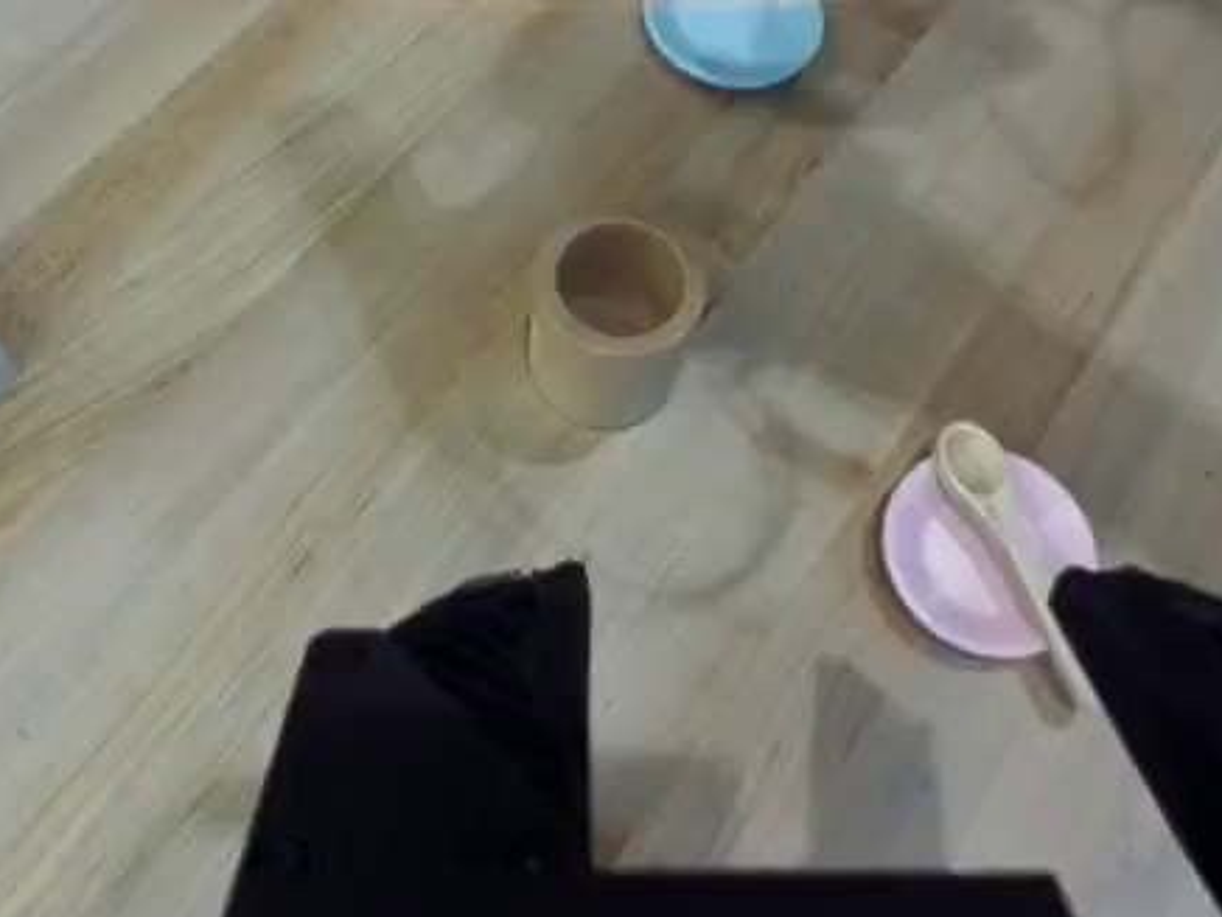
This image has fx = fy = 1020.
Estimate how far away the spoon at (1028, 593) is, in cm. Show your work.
Physical size ≈ 11.0 cm
Edge pixels: (951, 423), (1080, 706)
Apparent size = √((1080 - 951)² + (706 - 423)²) = 311 px
Depth = focal length · physical size / apparent size = 1020 · 11.0 / 311 = 36.1 cm
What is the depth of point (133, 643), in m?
0.342
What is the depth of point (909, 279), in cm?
41.8
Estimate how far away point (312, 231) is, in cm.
40.0
